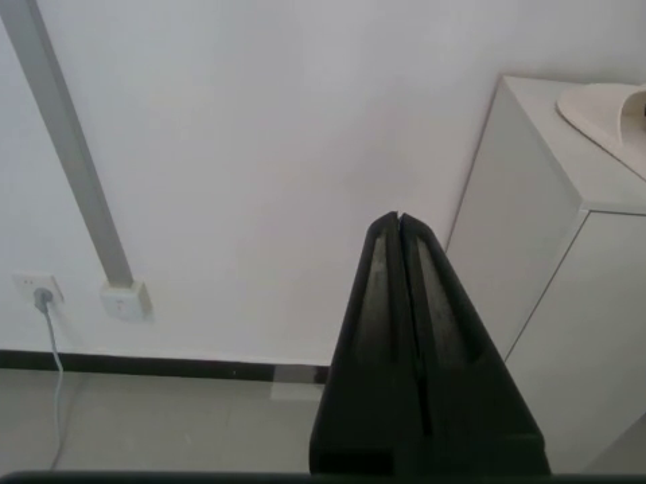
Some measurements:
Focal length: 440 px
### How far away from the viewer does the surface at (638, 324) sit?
It's roughly 46.2 centimeters from the lens.

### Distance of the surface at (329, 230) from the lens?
Approximately 75.4 centimeters.

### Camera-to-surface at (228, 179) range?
Maybe 69.8 centimeters.

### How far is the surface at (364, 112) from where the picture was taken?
62.2 centimeters from the camera.

